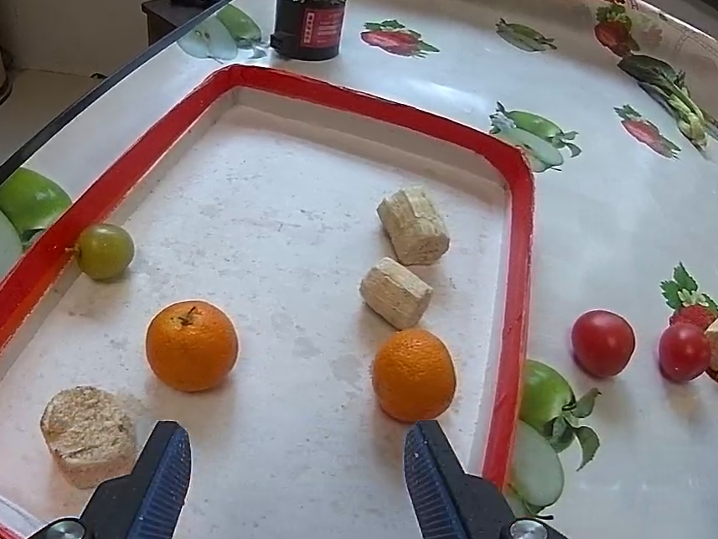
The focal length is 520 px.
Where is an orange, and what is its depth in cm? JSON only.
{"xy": [188, 337], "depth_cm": 18.5}
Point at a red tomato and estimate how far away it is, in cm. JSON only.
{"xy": [603, 337], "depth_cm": 21.4}
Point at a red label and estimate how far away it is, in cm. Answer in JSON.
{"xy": [319, 19], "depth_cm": 37.2}
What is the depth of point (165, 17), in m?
1.104
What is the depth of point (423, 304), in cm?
22.4
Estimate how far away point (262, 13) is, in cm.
42.1
